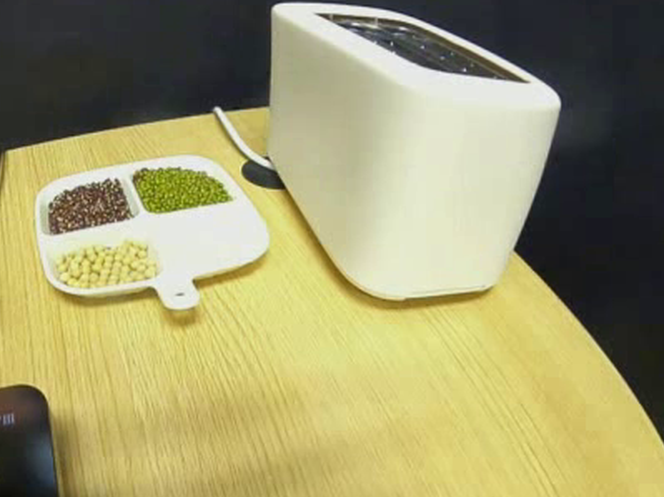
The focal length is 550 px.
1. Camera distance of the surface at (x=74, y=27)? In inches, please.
18.6
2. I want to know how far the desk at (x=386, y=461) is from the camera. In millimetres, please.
266
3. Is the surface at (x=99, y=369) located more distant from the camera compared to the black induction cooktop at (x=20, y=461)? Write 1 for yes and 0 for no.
1
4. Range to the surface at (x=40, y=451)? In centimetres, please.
17.6
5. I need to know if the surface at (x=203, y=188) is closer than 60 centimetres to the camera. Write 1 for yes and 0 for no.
1
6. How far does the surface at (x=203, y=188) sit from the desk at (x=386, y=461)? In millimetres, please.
270
